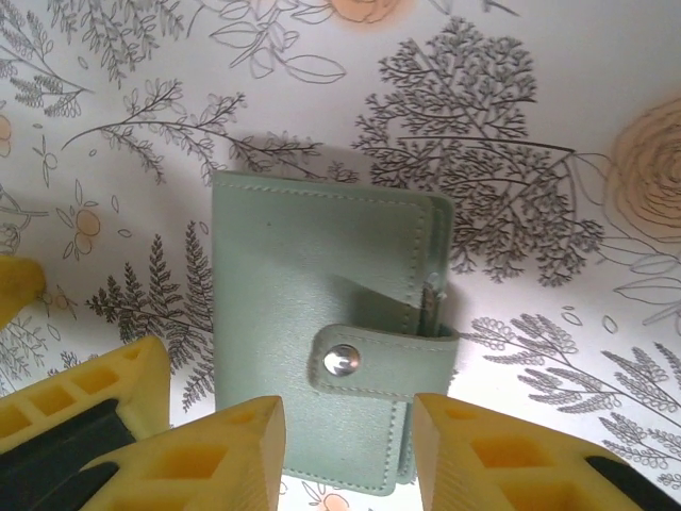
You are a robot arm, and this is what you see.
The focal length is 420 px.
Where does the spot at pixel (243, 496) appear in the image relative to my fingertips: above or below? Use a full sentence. The spot at pixel (243, 496) appears below the fingertips in the image.
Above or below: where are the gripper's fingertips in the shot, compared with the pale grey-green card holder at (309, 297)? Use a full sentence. The gripper's fingertips appear below the pale grey-green card holder at (309, 297) in the shot.
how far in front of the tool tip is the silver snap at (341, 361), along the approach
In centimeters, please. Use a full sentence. The along-axis distance from the fingertips to the silver snap at (341, 361) works out to 2.5 centimeters.
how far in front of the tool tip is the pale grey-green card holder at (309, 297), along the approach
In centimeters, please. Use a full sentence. The along-axis distance from the fingertips to the pale grey-green card holder at (309, 297) works out to 4.2 centimeters.
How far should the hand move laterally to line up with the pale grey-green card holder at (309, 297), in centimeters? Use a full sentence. Measured sideways from the fingers, the position of the pale grey-green card holder at (309, 297) is 1.2 centimeters left.
